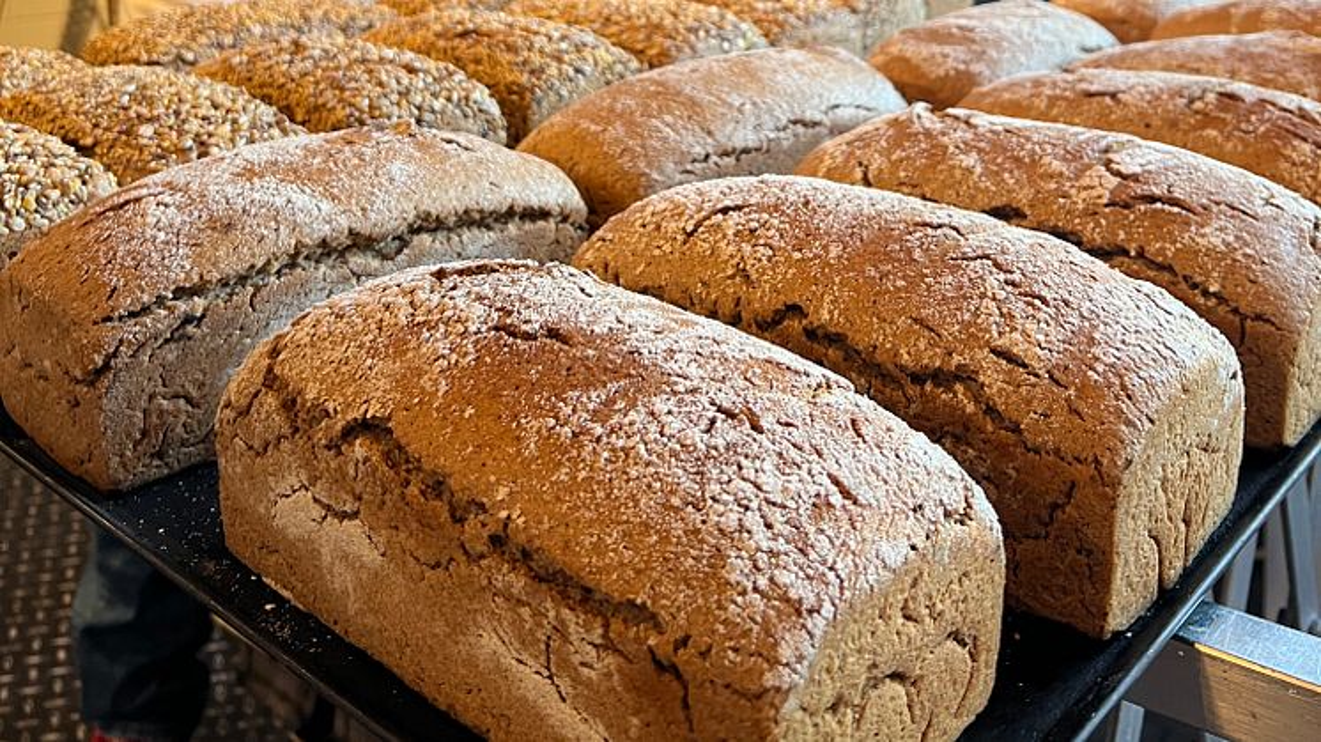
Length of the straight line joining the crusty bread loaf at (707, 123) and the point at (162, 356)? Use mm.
342 mm

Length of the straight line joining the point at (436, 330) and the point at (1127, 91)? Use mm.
466 mm

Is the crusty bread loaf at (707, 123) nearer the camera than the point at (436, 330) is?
no

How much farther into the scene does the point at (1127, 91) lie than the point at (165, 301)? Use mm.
219 mm

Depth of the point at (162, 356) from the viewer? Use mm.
804 mm

